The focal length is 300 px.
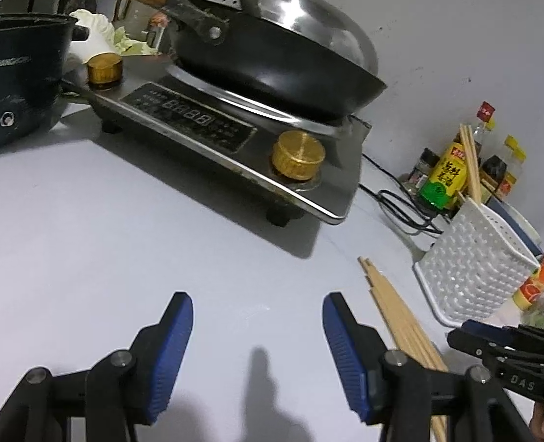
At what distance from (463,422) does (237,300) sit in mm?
172

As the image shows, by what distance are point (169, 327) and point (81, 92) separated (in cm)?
27.8

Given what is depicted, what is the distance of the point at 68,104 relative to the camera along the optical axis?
0.334 metres

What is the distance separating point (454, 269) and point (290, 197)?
0.207m

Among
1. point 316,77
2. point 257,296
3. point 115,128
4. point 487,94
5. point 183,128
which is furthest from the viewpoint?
point 487,94

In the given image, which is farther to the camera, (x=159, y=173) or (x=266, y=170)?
(x=159, y=173)

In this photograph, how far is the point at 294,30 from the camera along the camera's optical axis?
0.255 meters

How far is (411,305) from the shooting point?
0.290 metres

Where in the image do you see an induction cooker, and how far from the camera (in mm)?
(230, 142), 246 mm

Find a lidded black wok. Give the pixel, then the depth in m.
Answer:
(279, 54), 0.250 m

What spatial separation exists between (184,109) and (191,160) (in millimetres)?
49

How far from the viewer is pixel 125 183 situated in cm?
25.8

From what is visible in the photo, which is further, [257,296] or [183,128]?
[183,128]

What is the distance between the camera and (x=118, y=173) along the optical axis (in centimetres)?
26.3

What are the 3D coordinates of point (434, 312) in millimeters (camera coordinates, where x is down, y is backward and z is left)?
(101, -290, -183)

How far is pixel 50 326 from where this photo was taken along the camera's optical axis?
0.426ft

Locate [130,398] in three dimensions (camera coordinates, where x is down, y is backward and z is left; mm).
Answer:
(46, -62, 36)

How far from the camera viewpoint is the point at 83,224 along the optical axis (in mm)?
198

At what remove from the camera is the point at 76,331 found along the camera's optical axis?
13.7 cm
